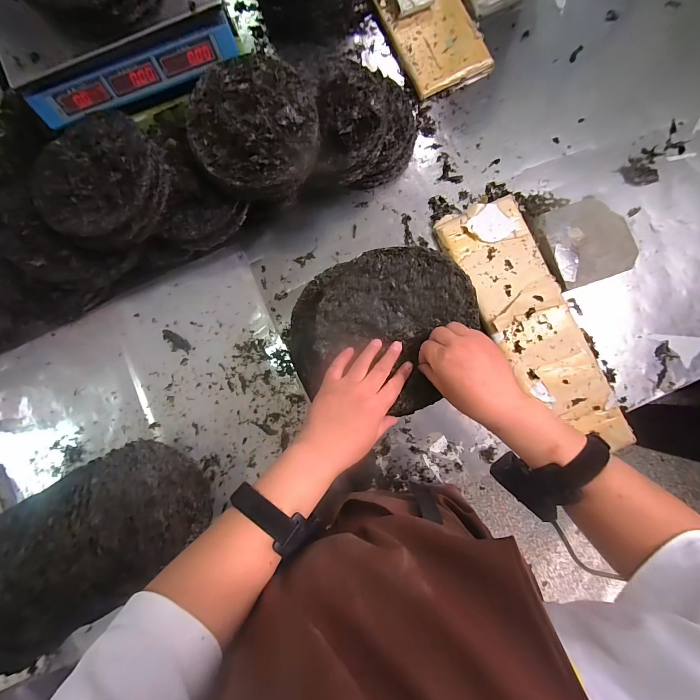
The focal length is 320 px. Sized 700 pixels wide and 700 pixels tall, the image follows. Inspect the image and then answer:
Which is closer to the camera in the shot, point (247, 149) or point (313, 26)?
point (247, 149)

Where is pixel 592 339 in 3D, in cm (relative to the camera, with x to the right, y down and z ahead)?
(44.7, -1.9, 58.2)

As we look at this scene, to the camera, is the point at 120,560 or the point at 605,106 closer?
the point at 120,560

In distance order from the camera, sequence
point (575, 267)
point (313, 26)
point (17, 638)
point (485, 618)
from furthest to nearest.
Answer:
point (313, 26) > point (575, 267) > point (17, 638) > point (485, 618)

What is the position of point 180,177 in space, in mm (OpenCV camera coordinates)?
(-269, -272, 500)

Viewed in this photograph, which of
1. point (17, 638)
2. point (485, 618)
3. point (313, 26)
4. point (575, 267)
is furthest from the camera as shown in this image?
point (313, 26)

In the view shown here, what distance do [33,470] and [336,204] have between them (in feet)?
2.51

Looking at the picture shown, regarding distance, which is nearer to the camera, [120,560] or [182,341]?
[120,560]

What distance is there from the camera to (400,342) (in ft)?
1.29

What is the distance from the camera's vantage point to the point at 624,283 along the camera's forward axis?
0.59m

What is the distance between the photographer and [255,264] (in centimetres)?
62.0

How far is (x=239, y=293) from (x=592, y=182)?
2.330ft

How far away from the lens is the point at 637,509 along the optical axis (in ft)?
0.84

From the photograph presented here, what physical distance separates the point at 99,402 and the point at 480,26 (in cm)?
104.1

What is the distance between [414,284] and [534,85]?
1.938ft

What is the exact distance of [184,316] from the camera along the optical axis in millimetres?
597

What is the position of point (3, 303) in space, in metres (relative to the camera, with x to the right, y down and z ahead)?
(-0.653, -0.087, 0.596)

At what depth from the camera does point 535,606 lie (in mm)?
190

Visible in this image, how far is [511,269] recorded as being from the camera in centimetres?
58.5

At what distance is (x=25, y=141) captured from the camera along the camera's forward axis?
0.64 meters

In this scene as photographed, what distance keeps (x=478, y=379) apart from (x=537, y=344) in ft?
1.09

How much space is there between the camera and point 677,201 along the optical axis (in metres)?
0.59

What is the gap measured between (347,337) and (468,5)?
0.76 meters
